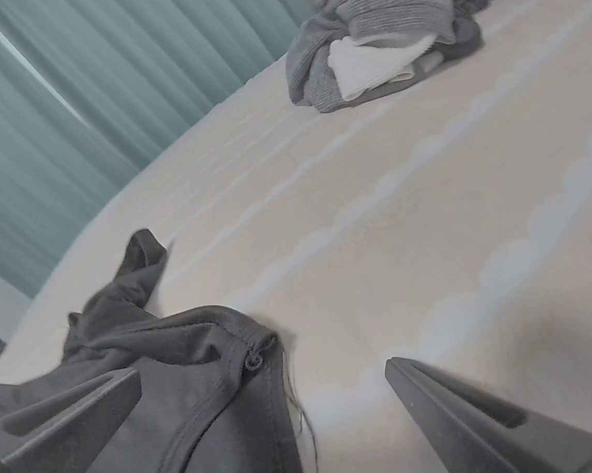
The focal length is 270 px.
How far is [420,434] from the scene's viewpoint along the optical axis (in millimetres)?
64

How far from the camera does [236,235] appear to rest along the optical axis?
19.0 cm

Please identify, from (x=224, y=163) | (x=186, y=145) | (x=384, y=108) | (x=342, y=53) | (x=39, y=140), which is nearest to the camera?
(x=384, y=108)

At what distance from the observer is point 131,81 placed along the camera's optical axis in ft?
3.53

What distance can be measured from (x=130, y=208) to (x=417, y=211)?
0.65 m

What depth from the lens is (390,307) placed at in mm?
96

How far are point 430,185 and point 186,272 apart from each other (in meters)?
0.17

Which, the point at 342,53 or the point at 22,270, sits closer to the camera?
the point at 342,53

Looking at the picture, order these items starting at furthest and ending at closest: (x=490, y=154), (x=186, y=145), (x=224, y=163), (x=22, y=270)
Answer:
(x=22, y=270)
(x=186, y=145)
(x=224, y=163)
(x=490, y=154)

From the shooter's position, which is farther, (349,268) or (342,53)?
(342,53)

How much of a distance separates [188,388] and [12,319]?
101.53 inches

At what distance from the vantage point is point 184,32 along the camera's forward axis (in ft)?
3.38

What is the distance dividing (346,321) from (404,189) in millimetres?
73

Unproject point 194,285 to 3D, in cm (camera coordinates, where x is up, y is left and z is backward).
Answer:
(-3.4, 6.9, -17.6)

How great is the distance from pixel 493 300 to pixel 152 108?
1.53 metres

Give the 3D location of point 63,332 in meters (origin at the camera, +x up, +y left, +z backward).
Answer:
(-0.144, 0.337, -0.291)

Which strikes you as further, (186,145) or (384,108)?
(186,145)

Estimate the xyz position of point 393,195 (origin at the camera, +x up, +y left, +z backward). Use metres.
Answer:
(0.020, -0.050, -0.133)

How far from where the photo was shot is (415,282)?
3.81 inches

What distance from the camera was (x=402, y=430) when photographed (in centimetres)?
6.7

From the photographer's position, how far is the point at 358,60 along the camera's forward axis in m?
0.21

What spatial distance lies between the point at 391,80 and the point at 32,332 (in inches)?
31.91

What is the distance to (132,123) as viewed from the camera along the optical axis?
1.19m
